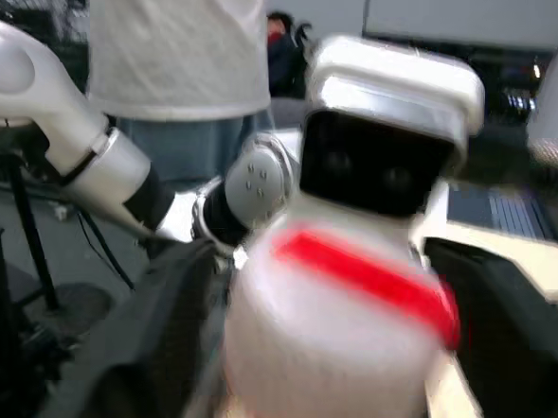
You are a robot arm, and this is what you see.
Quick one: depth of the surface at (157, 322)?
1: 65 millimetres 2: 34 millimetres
1

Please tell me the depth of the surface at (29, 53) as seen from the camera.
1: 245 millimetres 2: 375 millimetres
1

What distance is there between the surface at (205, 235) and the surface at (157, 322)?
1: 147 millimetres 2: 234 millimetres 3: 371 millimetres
2

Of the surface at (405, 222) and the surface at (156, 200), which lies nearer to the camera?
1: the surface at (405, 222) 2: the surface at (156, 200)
1

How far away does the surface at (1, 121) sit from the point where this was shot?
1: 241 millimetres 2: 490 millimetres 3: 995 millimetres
1

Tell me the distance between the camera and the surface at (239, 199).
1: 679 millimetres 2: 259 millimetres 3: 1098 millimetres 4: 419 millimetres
2

